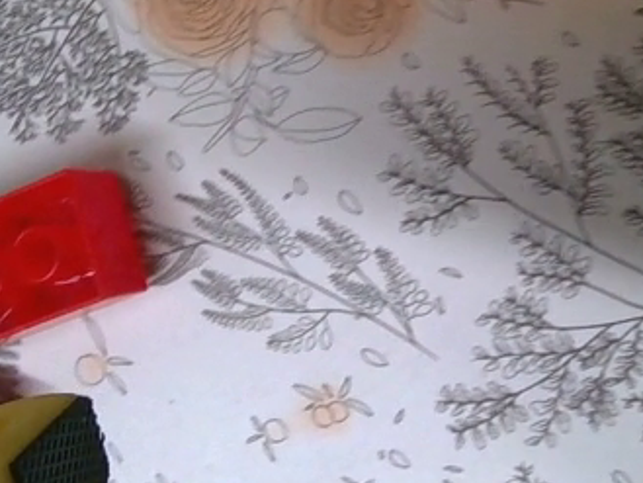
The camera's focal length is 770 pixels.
Is the red lego at column 49, row 251 farther from the right or left edge of the photo? right
In a list sorted by increasing x-coordinate, would an object exactly at the image centre come after or before the red lego at column 49, row 251? after
